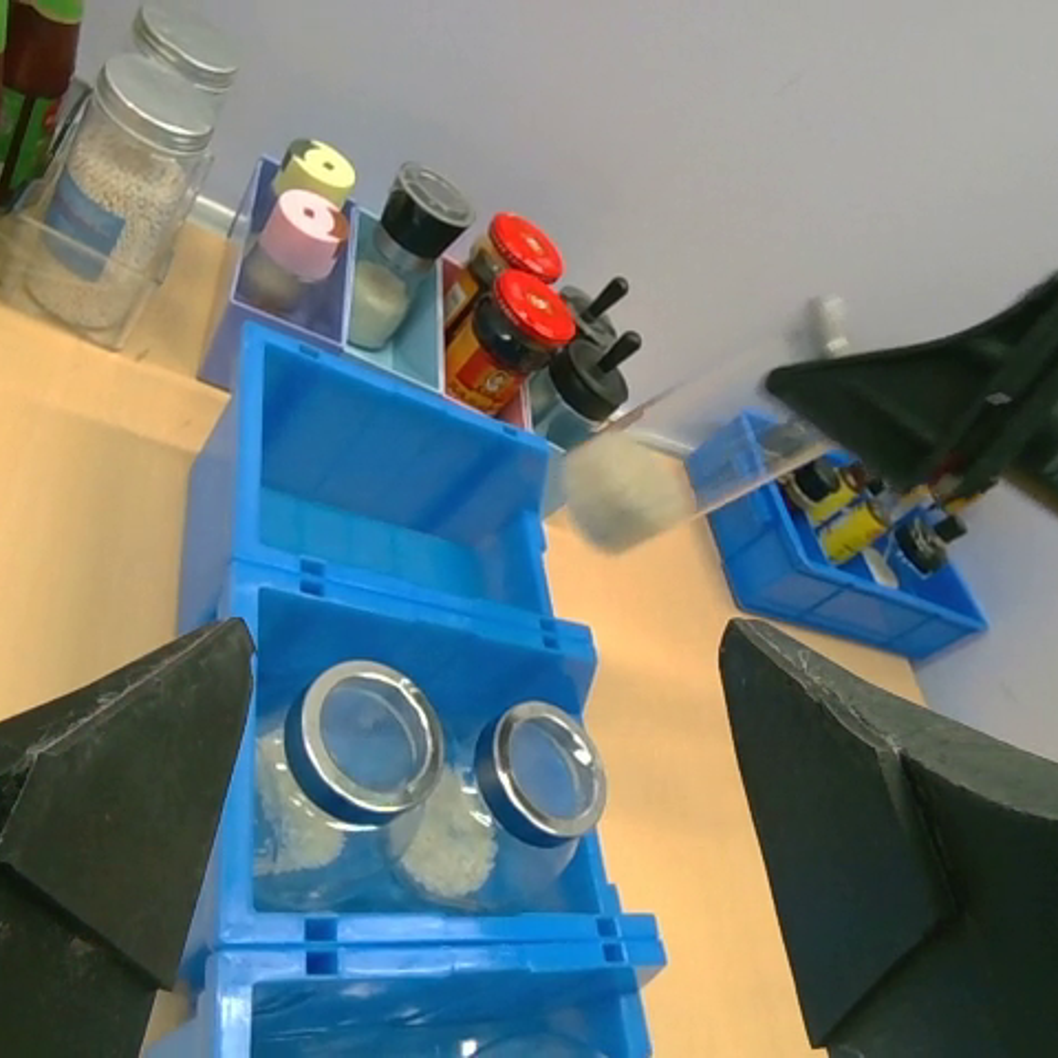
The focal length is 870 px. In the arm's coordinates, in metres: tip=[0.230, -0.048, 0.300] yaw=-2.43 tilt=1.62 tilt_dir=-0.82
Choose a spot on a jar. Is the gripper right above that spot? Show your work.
Jar: pixel (349, 761)
Where the gripper would land: (54, 1009)
Error right in the picture ≈ 0.062 m
Error up in the picture ≈ 0.080 m
Picture right, in the arm's axes = (cos(yaw), sin(yaw)) = (cos(-2.43), sin(-2.43)) = (-0.757, -0.653)
Picture up, in the arm's axes = (-sin(yaw), cos(yaw)) = (0.653, -0.757)
Move = error right × picture right + error up × picture up = 0.062 × (-0.757, -0.653) + 0.080 × (0.653, -0.757) = (0.005, -0.101) m
Target = tip + move = (0.230, -0.048) + (0.005, -0.101) = (0.235, -0.149) m
Distance to move = √(0.005² + (-0.101)²) = 0.101 m
Lined up (within 0.02 m)? 0.101 ≥ 0.02, so no
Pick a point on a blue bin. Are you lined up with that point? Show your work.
Blue bin: pixel (320, 1001)
Where the gripper would land: (54, 1009)
Error right in the picture ≈ 0.075 m
Error up in the picture ≈ -0.002 m
Picture right, in the arm's axes = (cos(yaw), sin(yaw)) = (cos(-2.43), sin(-2.43)) = (-0.757, -0.653)
Picture up, in the arm's axes = (-sin(yaw), cos(yaw)) = (0.653, -0.757)
Move = error right × picture right + error up × picture up = 0.075 × (-0.757, -0.653) + (-0.002) × (0.653, -0.757) = (-0.058, -0.047) m
Target = tip + move = (0.230, -0.048) + (-0.058, -0.047) = (0.172, -0.095) m
Distance to move = √((-0.058)² + (-0.047)²) = 0.075 m
Lined up (within 0.02 m)? 0.075 ≥ 0.02, so no
